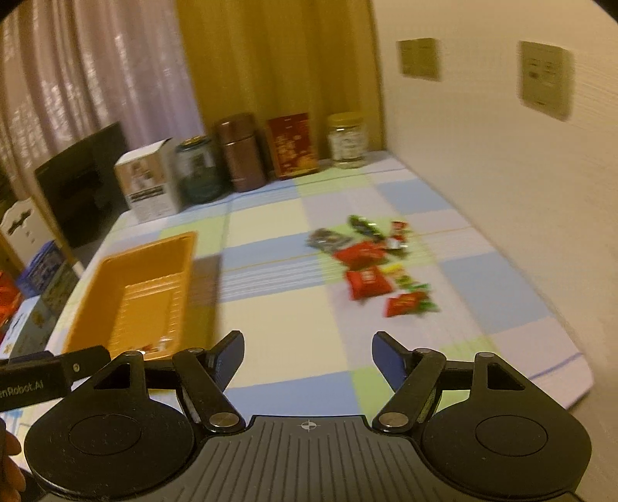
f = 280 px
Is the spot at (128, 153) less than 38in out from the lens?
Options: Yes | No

Yes

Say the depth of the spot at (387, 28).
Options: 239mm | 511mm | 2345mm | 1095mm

511mm

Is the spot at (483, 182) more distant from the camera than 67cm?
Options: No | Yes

No

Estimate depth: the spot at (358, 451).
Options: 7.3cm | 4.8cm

4.8cm

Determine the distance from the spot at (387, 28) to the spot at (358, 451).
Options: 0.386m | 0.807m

0.807m

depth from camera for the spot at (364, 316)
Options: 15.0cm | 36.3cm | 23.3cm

36.3cm

